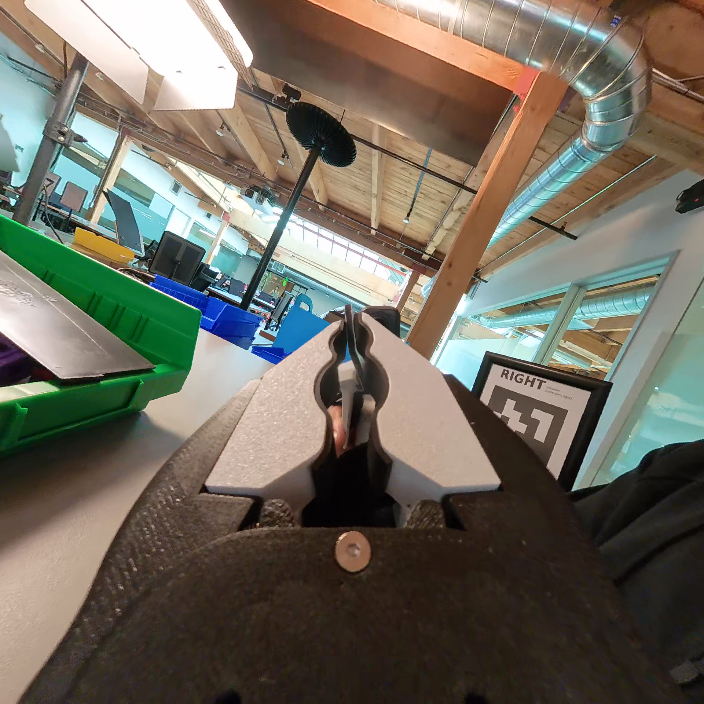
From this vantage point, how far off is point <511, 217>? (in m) 2.702m
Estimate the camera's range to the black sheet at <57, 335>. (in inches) 7.5in
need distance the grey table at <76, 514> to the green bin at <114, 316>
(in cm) 18.1cm
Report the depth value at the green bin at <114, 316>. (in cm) 26.8cm
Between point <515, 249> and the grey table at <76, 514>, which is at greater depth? point <515, 249>
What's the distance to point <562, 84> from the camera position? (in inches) 66.2in
